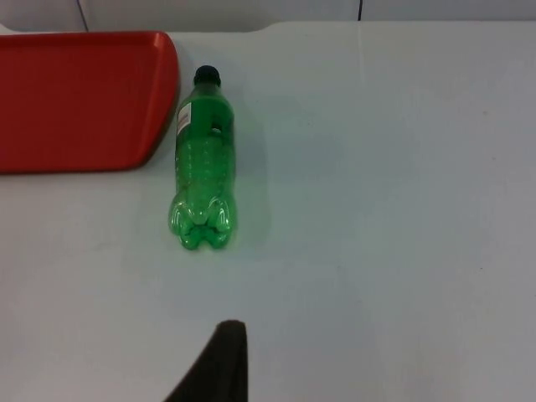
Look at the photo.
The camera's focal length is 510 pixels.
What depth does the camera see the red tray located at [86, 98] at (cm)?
62 cm
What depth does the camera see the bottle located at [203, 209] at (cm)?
45 cm
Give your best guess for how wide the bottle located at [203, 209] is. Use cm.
6 cm
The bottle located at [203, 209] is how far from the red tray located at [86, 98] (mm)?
275 mm
